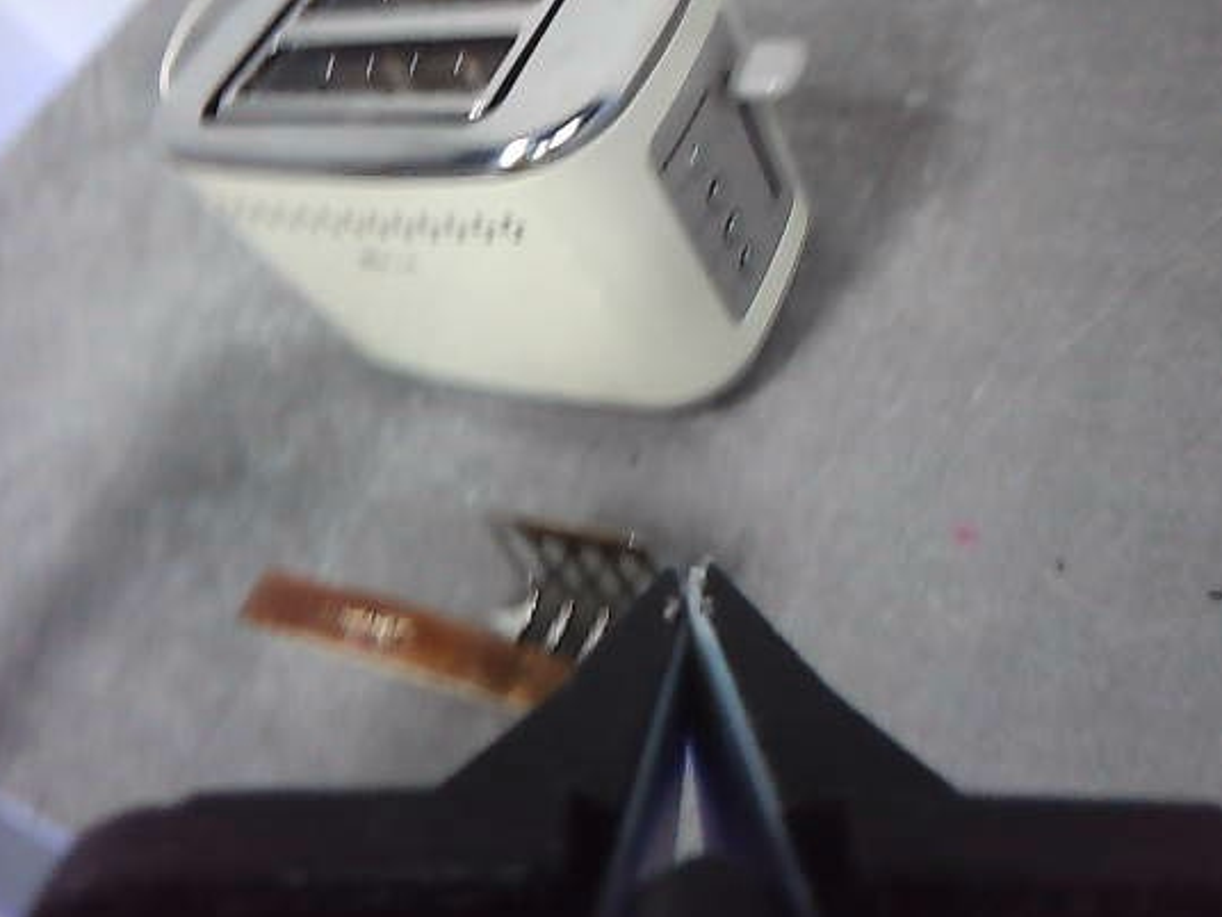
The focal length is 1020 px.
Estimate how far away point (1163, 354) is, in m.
0.420
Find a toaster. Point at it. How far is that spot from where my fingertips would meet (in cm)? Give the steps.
Where the fingertips would meet: pixel (698, 642), depth ≈ 12.3 cm
Toaster: pixel (486, 131), depth ≈ 35.8 cm
Ahead = object depth − fingertip depth = 35.8 − 12.3 = 23.5 cm
Right of the fingertips ≈ -7.2 cm
Down from the fingertips ≈ -12.2 cm
Distance = √(ahead² + right² + down²) = √(23.5² + (-7.2)² + (-12.2)²) = 27.4 cm
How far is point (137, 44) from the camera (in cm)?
93.4
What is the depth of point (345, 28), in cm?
42.9
